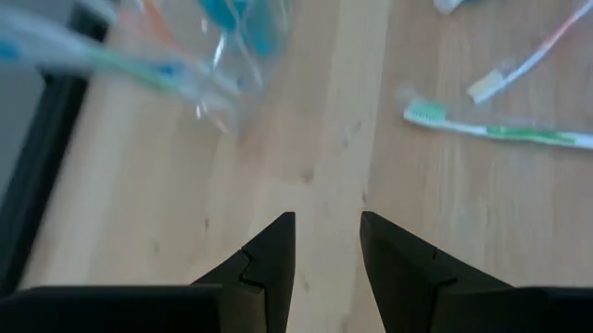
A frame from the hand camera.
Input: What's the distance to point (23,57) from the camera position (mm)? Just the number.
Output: 159
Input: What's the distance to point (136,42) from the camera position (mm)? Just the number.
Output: 316
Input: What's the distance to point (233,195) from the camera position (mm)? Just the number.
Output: 262
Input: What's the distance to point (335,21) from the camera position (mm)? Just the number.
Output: 286
